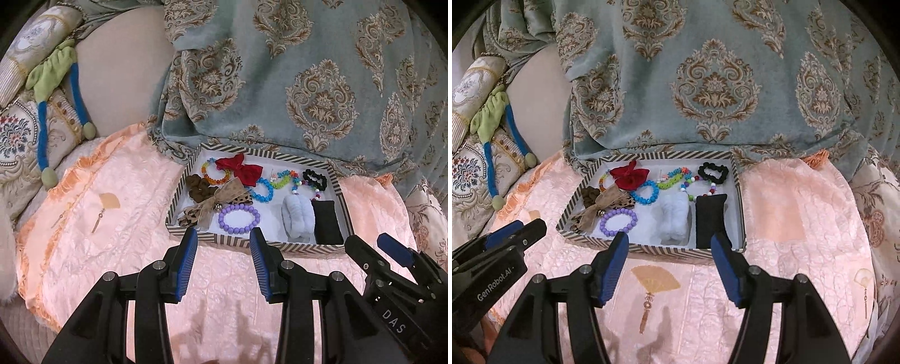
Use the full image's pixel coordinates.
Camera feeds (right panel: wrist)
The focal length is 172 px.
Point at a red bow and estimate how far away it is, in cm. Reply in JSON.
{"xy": [629, 173], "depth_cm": 36.9}
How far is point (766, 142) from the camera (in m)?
0.349
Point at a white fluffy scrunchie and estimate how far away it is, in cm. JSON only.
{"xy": [674, 218], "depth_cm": 25.1}
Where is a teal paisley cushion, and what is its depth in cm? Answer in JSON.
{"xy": [704, 70], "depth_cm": 32.2}
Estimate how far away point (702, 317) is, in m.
0.171
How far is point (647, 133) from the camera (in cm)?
41.1
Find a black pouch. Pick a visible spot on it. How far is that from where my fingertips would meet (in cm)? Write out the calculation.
Where the fingertips would meet: pixel (669, 238), depth: about 12.9 cm
Black pouch: pixel (709, 221), depth: about 24.6 cm
Forward = object depth - fingertip depth = 24.6 - 12.9 = 11.7 cm
Right of the fingertips: about 6.0 cm
Down from the fingertips: about 0.7 cm
Total distance = sqrt(forward^2 + right^2 + down^2) = sqrt(11.7^2 + 6.0^2 + 0.7^2) = 13.2 cm
